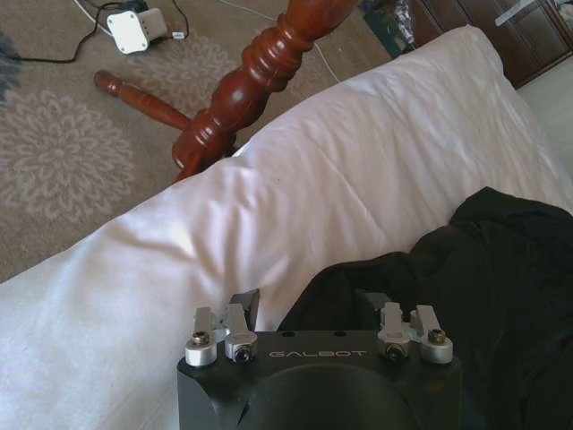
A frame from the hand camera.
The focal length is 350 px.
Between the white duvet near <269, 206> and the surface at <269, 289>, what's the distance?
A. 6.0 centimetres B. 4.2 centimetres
A. 6.0 centimetres
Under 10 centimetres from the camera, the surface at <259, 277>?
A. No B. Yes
A. No
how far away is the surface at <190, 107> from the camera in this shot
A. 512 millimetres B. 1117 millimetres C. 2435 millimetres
B. 1117 millimetres
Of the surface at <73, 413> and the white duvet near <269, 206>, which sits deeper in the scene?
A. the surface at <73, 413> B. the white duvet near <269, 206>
B. the white duvet near <269, 206>
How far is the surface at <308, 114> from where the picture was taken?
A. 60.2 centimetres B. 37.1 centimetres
B. 37.1 centimetres
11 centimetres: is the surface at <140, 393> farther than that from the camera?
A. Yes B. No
A. Yes
